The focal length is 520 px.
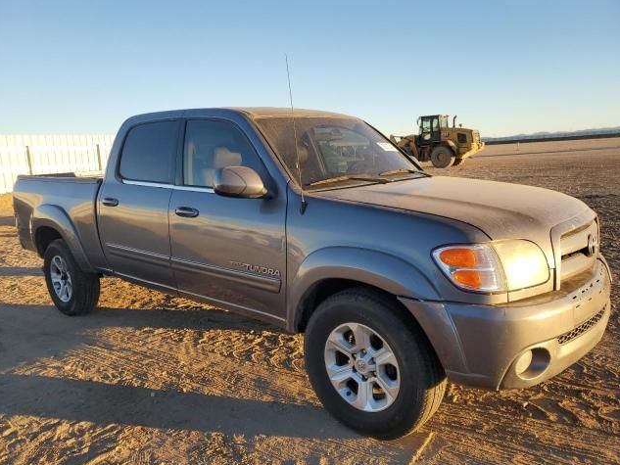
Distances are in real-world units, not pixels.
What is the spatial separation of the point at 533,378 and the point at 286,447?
1.35 m

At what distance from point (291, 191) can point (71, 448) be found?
6.35 feet

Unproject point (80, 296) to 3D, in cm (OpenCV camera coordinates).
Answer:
(-225, 62, 506)

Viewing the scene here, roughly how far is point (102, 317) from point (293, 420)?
2.85 metres

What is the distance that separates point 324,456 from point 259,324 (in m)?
2.12

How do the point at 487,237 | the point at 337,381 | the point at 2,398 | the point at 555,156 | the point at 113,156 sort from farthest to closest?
1. the point at 555,156
2. the point at 113,156
3. the point at 2,398
4. the point at 337,381
5. the point at 487,237

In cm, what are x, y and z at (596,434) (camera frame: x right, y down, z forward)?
(157, 111, 284)

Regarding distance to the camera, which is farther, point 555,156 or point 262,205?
point 555,156

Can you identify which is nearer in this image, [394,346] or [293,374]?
[394,346]

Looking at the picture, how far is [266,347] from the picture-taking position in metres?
4.26

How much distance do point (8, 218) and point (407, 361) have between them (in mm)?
13072

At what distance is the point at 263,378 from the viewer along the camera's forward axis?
3694 mm

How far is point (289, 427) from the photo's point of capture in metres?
3.06

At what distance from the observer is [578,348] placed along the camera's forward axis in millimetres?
2660

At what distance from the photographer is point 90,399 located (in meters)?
3.46

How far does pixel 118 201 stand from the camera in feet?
14.4

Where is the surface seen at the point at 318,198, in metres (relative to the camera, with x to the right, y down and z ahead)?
(0.05, -0.20, 3.08)

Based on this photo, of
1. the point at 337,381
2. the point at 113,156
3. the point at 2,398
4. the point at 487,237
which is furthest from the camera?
the point at 113,156

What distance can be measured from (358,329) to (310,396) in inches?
33.6

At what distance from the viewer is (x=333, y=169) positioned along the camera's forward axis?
361cm

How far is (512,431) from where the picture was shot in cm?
293

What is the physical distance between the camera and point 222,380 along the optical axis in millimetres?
3682

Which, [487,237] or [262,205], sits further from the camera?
[262,205]
